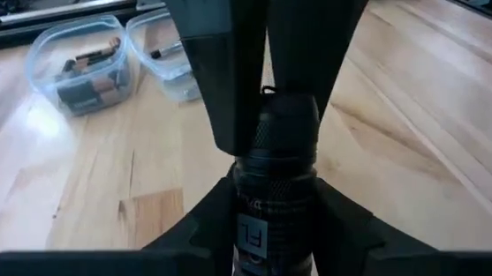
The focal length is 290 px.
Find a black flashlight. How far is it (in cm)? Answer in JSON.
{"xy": [273, 200], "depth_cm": 8.3}
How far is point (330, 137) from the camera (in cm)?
23.1
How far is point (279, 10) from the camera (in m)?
0.099
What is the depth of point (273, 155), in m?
0.082
